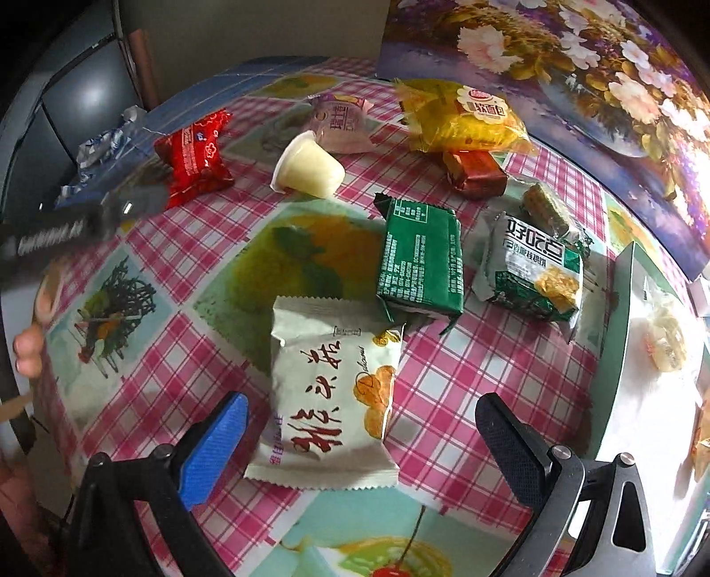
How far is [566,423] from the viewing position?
11.7 cm

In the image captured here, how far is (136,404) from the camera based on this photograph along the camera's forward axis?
0.384 feet

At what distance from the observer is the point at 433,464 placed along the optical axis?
0.372ft

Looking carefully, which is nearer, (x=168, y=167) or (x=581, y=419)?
(x=581, y=419)

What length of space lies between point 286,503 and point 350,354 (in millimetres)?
79

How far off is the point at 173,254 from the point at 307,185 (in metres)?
0.110

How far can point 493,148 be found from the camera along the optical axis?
0.547 ft

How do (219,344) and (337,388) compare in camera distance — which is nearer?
(337,388)

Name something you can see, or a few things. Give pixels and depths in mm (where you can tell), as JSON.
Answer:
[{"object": "pale snack", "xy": [666, 341]}, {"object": "jelly cup", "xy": [308, 166], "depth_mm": 157}, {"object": "yellow bread bag", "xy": [461, 118], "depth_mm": 140}, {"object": "green packet", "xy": [422, 262], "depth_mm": 127}, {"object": "floral panel", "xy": [577, 66]}, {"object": "green-edged tray", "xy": [621, 310]}]

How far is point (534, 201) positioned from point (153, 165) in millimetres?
390

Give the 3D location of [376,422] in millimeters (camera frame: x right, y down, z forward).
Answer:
(7, 44, 104)

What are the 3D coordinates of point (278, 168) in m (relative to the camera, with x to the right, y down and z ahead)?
(-0.053, -0.093, 0.153)

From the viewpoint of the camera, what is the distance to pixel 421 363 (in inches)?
5.28

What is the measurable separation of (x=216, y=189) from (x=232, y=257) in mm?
82

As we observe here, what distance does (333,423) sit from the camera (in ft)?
0.338

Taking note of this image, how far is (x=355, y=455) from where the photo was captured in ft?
0.323

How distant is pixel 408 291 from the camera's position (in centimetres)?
11.8
